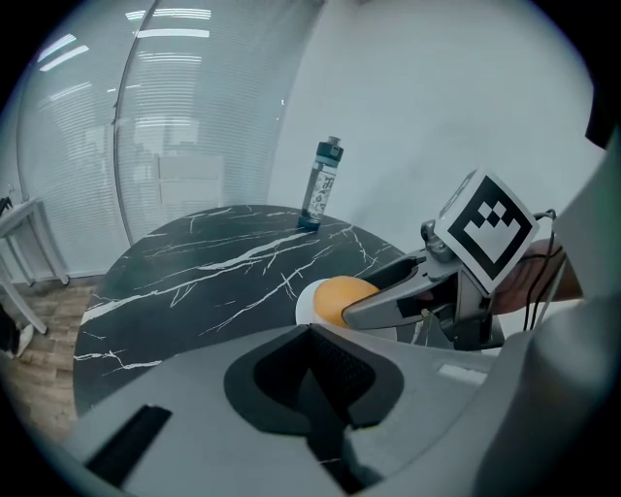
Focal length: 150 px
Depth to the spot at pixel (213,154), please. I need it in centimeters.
Depth: 65.0 cm.
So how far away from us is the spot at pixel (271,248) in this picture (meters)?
The spot at pixel (271,248) sits about 0.304 m away.
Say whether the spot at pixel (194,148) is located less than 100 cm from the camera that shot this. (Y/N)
Y
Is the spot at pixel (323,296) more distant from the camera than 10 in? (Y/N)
N
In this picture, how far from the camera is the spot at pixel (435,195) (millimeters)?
Roughly 456 mm from the viewpoint.
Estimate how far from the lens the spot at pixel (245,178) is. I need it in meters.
Around 0.879 m.
